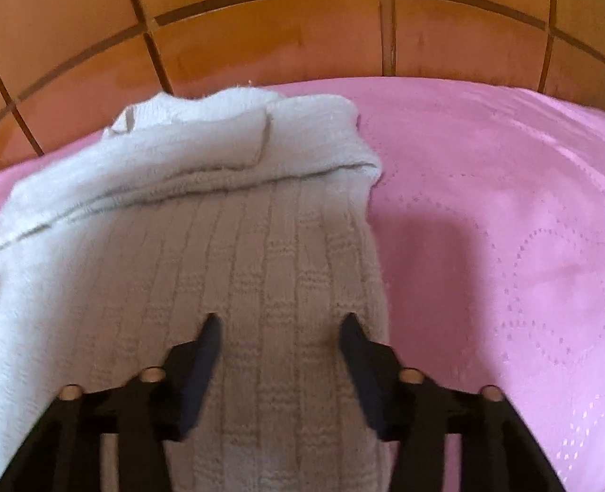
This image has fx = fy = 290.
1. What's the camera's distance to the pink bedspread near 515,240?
around 161mm
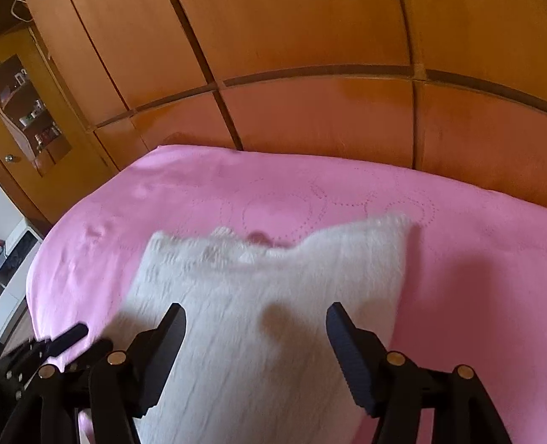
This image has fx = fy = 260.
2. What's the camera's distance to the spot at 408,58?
around 267mm
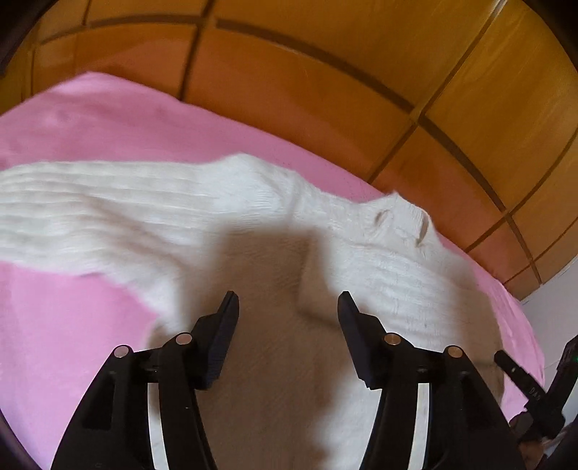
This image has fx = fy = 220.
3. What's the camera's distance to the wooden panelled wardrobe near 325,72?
around 275mm
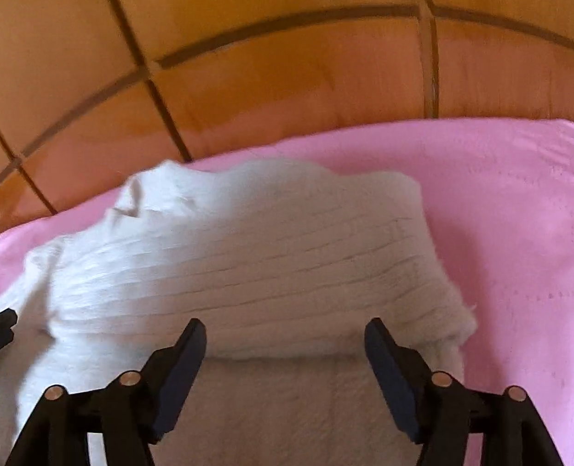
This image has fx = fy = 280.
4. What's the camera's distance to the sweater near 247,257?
around 186mm
